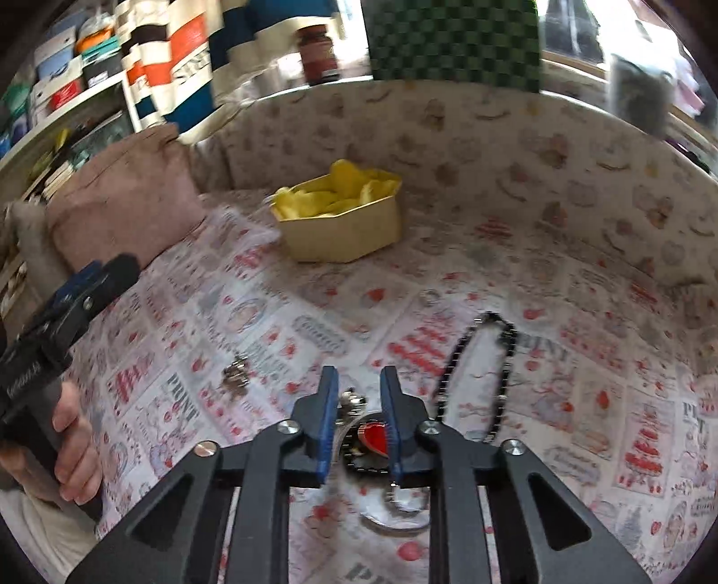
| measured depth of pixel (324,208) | 29cm. |
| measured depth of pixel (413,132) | 28cm. |
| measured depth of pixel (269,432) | 7cm. |
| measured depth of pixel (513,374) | 14cm. |
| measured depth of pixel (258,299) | 21cm. |
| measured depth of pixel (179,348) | 19cm. |
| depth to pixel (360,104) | 29cm. |
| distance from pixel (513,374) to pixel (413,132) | 27cm. |
